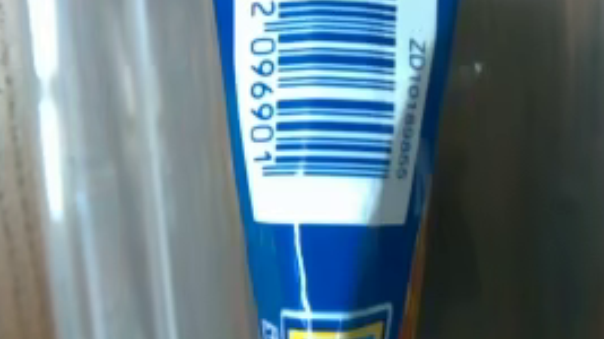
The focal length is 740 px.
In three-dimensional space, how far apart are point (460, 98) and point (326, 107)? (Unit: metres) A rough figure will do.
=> 0.12 m
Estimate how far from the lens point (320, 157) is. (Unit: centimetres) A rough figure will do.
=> 7 cm
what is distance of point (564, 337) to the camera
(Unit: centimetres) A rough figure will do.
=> 19 cm
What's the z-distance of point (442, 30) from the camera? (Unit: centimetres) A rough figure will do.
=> 7 cm
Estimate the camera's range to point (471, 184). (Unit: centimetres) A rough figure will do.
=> 18 cm
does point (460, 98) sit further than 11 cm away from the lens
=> yes
